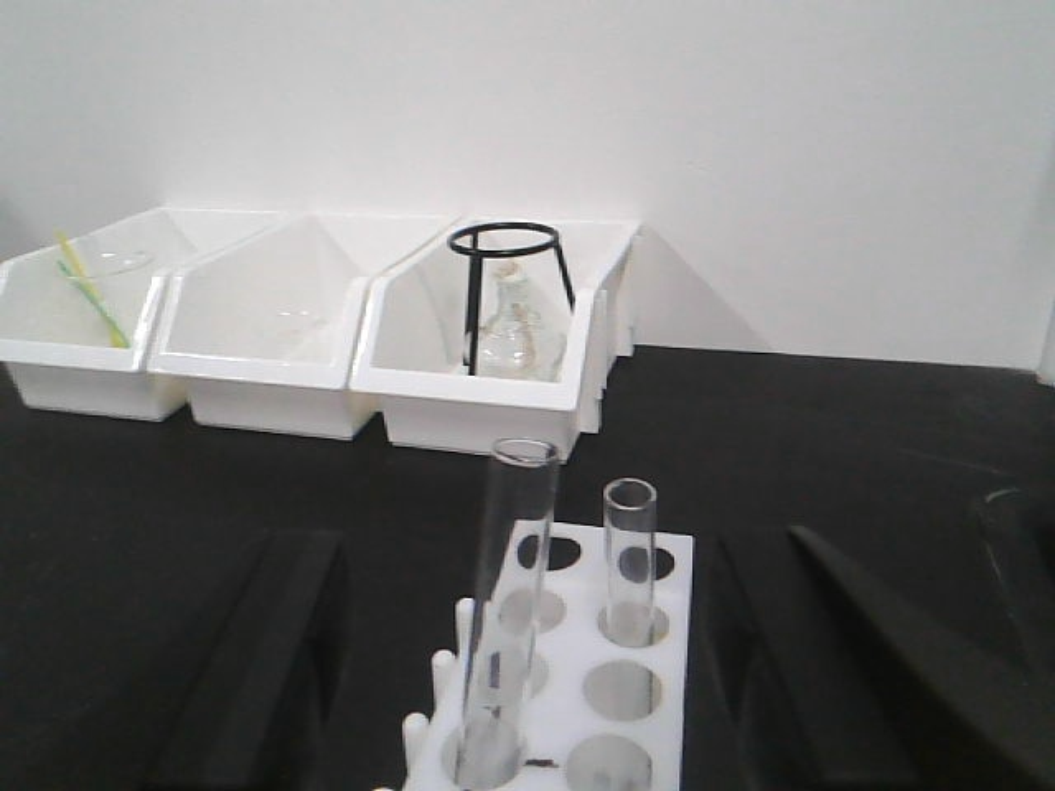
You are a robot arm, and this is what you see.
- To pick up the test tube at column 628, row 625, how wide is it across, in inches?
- 0.6 inches
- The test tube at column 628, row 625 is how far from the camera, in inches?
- 10.1 inches
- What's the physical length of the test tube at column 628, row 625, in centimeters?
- 5.4 centimeters
